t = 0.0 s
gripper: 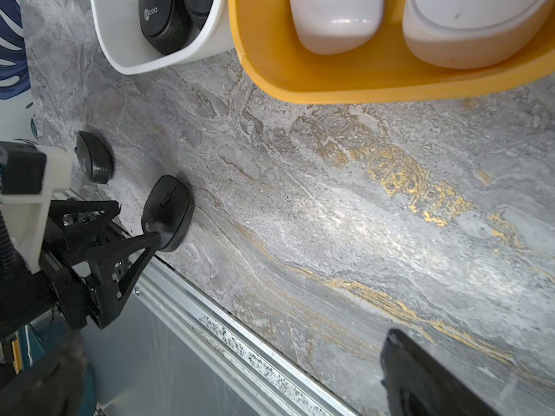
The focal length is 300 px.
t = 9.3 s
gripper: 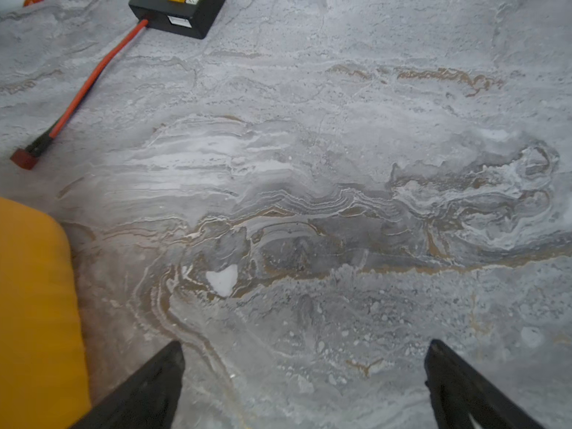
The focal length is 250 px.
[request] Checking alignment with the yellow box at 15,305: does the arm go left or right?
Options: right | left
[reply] left
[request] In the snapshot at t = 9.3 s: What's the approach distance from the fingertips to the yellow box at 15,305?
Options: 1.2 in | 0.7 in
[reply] 1.2 in
